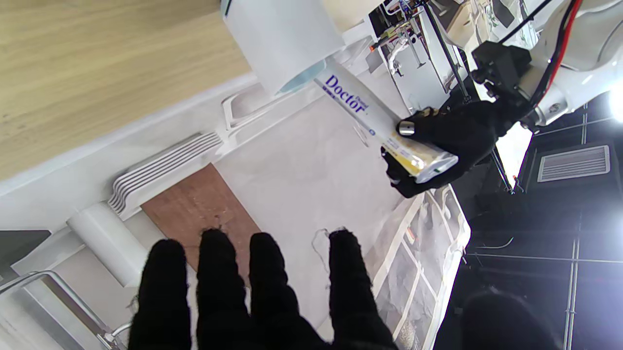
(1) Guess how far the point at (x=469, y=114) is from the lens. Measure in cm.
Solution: ~28.1 centimeters
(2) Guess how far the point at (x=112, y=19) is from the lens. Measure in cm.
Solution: ~22.0 centimeters
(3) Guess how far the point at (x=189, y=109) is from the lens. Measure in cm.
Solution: ~57.4 centimeters
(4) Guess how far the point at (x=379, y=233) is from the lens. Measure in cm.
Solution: ~90.8 centimeters
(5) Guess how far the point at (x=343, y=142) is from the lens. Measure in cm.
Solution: ~88.8 centimeters
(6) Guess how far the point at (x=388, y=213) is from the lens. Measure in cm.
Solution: ~95.2 centimeters
